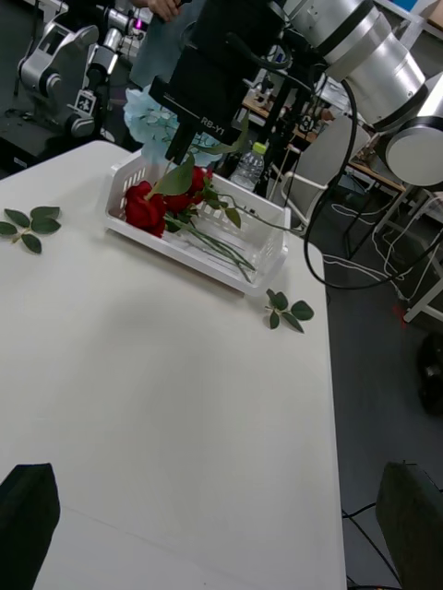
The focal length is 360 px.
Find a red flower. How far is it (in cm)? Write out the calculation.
Position in the image: (151, 216)
Opposite edges: (125, 209), (165, 209)
Apparent size = 165 - 125 = 40 px
Actual size ≈ 7.6 cm
Depth = focal length * actual size / apparent size = 360 * 7.6 / 40 = 68.4 cm
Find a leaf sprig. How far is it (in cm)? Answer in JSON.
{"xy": [279, 304], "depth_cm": 75.6}
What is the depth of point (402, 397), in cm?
196.7
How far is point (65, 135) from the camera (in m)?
2.182
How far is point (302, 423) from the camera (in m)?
0.553
